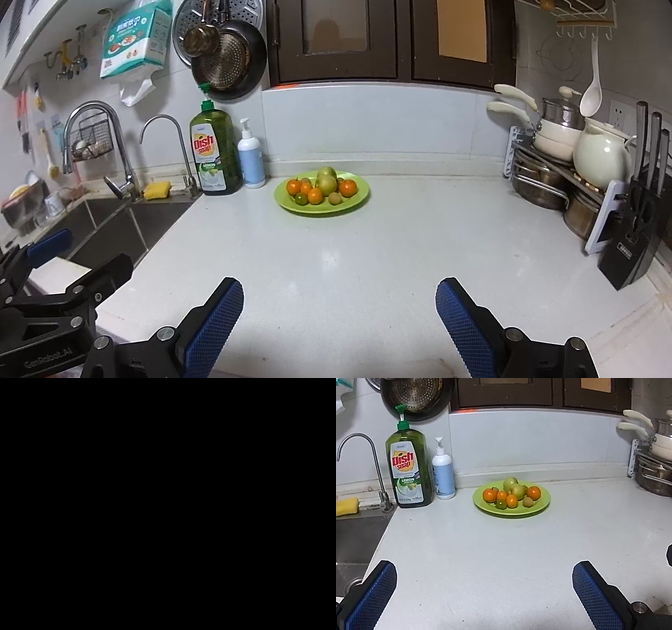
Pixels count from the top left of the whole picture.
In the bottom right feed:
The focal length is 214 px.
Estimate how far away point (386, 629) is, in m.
0.25
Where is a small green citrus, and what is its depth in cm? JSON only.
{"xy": [500, 504], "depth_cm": 55.4}
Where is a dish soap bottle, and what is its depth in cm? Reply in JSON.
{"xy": [409, 467], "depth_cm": 54.8}
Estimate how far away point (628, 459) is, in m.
0.75
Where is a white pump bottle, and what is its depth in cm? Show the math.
Pixel: (443, 474)
Endpoints: (432, 469), (453, 466)
Size in pixels = sqrt((453 - 432)^2 + (469 - 466)^2) = 21 px
Real size ≈ 6.1 cm
Depth = focal length * real size / size in pixels = 214 * 6.1 / 21 = 62.2 cm
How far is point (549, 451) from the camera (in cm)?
70.4
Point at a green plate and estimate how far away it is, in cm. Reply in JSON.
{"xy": [534, 508], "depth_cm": 53.4}
